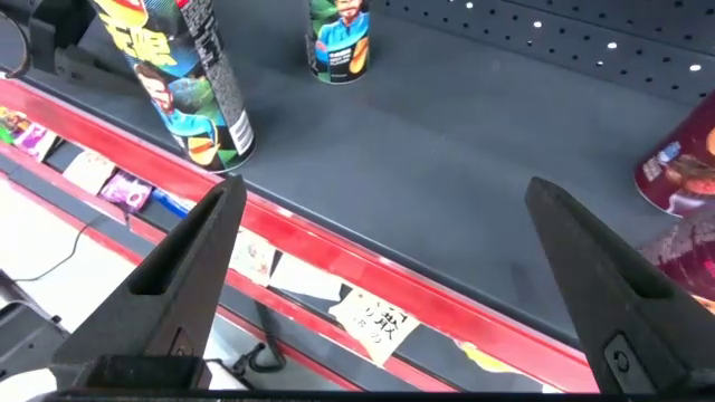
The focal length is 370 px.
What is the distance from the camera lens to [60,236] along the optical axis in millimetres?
1266

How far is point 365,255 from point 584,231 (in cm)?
20.4

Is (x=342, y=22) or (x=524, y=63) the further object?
(x=524, y=63)

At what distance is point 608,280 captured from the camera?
3.26 inches

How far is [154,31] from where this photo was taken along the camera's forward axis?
0.206 meters

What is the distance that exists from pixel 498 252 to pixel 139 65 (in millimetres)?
283

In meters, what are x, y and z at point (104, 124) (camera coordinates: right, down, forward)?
(-0.253, -0.078, 0.363)

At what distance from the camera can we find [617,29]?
0.359 metres

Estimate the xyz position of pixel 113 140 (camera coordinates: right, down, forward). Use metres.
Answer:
(-0.244, -0.062, 0.363)

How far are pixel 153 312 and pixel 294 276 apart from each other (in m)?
0.636

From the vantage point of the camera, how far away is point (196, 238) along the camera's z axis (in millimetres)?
94

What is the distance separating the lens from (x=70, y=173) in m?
0.837

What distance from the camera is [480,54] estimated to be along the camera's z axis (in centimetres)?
42.0

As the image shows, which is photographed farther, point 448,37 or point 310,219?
point 448,37

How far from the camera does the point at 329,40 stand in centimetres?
34.2

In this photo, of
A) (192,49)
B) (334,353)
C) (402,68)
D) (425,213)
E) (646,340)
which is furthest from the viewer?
(334,353)

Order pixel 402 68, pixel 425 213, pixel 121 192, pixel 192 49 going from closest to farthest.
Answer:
1. pixel 192 49
2. pixel 425 213
3. pixel 402 68
4. pixel 121 192

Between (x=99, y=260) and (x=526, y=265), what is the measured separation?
1.379 metres

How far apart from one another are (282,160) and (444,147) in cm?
15.1

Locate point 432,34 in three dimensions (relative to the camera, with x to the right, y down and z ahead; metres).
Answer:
(0.087, -0.200, 0.436)

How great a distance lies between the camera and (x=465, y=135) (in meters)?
0.355

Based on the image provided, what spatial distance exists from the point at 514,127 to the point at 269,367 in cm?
97.2

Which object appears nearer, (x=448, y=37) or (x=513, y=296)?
(x=513, y=296)
